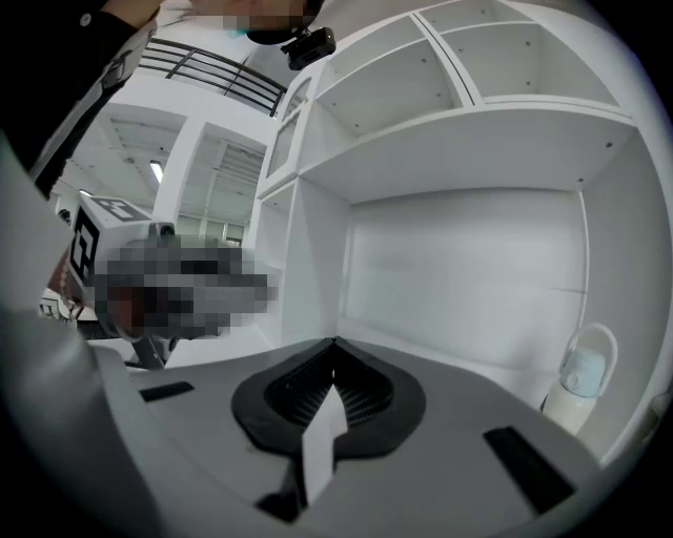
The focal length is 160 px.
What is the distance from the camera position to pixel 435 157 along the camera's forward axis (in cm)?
24.5

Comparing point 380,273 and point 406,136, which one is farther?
point 380,273

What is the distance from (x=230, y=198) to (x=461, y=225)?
469.1cm

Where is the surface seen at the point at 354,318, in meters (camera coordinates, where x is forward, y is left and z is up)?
(0.561, -0.069, -0.198)

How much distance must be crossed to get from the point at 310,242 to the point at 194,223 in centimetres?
608.1

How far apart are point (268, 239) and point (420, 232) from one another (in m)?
0.55

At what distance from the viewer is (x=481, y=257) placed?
31.0 cm

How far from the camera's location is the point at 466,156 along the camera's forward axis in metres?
0.21

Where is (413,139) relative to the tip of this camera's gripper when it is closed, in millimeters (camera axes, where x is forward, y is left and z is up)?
(108, -141, 271)

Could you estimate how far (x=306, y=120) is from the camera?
385mm

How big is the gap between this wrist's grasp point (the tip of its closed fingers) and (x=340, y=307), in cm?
51.4

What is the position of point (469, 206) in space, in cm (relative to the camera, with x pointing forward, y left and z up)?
(32.8, -34.9, 15.3)

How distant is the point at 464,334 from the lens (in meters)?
0.32

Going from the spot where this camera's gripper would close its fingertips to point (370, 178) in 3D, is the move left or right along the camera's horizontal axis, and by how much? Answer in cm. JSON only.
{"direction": "right", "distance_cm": 9.6}

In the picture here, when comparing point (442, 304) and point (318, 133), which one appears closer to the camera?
point (442, 304)

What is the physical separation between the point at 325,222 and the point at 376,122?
1.483ft

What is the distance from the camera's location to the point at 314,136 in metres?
0.41

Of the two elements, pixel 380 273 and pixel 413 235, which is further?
pixel 380 273

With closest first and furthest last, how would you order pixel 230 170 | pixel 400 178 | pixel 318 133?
1. pixel 400 178
2. pixel 318 133
3. pixel 230 170

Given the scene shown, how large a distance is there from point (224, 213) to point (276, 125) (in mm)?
4052

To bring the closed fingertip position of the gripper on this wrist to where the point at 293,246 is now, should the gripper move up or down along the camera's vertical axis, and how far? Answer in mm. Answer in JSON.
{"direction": "up", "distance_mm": 103}

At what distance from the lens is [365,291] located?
1.769ft

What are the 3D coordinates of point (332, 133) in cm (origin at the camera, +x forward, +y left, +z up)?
(46.5, 1.1, 46.3)

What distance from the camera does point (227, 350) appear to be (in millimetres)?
371

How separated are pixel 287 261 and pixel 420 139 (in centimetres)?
39.1

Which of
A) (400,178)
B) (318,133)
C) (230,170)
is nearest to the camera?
(400,178)

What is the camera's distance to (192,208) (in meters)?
3.73
